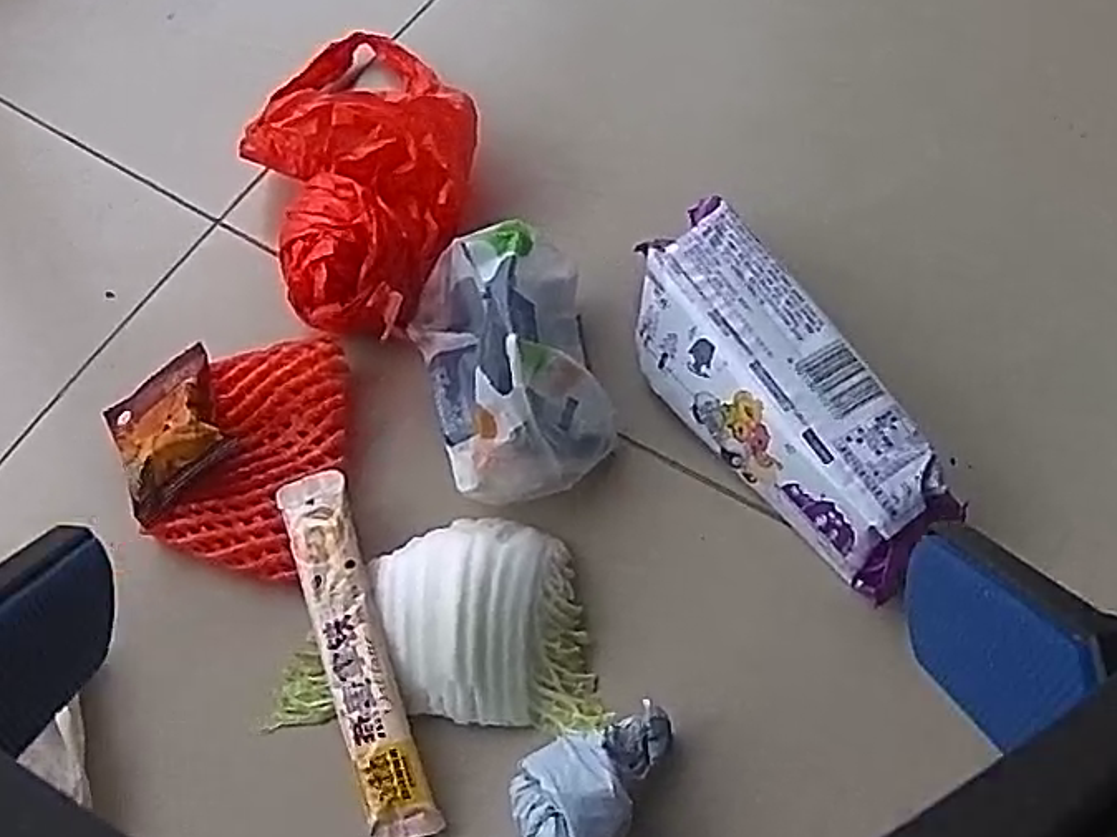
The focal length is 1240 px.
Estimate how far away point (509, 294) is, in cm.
51.1
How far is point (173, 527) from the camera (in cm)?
49.9
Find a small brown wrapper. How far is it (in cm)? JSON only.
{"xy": [173, 435], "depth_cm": 50.0}
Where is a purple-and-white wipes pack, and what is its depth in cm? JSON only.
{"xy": [783, 398], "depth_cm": 48.5}
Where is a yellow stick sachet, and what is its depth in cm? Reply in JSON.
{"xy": [355, 655], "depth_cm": 46.0}
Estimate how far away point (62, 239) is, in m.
0.619
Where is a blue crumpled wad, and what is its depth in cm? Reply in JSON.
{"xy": [584, 804], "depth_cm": 40.1}
